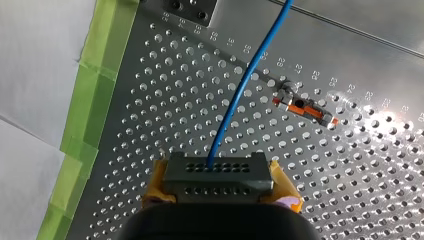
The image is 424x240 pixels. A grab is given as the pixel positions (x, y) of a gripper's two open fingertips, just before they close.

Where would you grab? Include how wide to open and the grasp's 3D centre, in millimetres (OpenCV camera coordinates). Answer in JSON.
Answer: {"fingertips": [[289, 125], [312, 83]], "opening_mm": 32, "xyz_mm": [60, -16, 206]}

